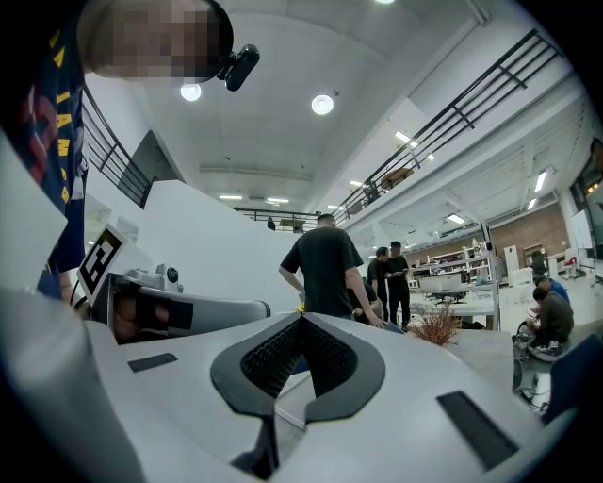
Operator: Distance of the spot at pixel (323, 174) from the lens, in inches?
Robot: 203.8 inches or so.
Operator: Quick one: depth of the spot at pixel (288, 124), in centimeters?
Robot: Looks like 354.6 centimeters.
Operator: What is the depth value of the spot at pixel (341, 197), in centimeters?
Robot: About 596.0 centimeters.
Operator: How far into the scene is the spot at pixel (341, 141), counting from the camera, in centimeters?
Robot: Maybe 390.8 centimeters.
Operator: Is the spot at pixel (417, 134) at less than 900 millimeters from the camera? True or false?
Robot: false
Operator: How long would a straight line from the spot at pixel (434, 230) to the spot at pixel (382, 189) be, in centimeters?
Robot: ~171.3 centimeters
